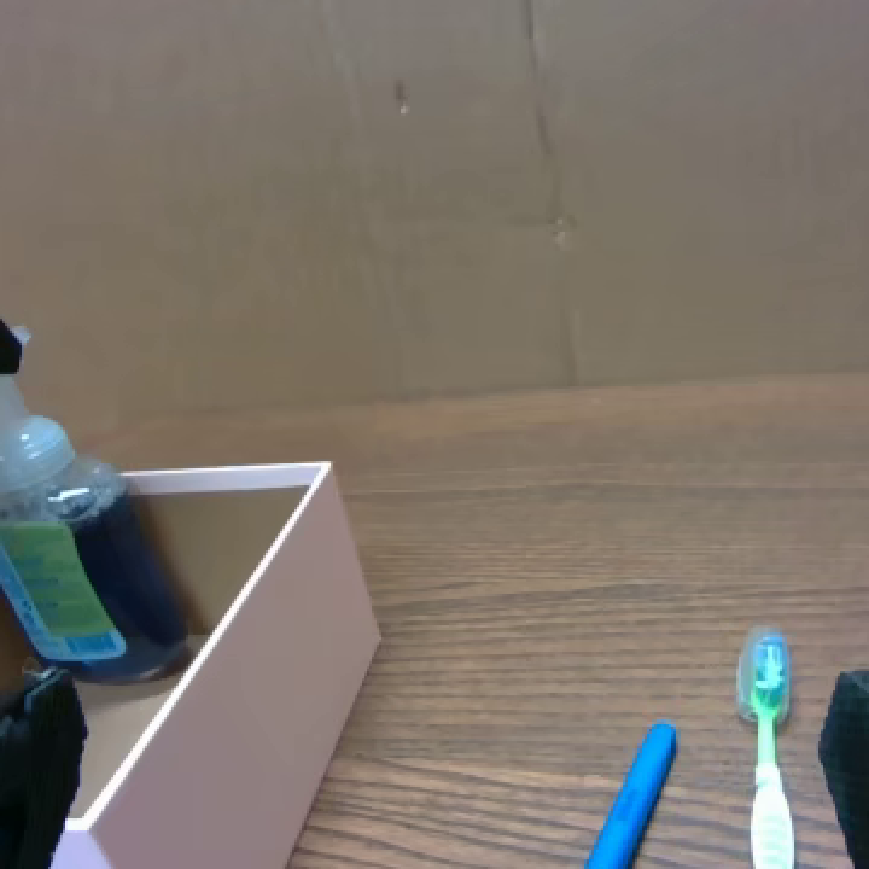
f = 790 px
How far does the TCP still need to travel forward to reach the level of the bottle located at x=63, y=544? (Unit: meters) Round it.
Only counting the approach direction, the bottle located at x=63, y=544 is forward of the fingertip plane by 0.22 metres.

Compute the lateral displacement of the bottle located at x=63, y=544 from the center of the fingertips. (Unit: meters) Round it.
To line the gripper up with the bottle located at x=63, y=544, it needs to move 0.17 metres left.

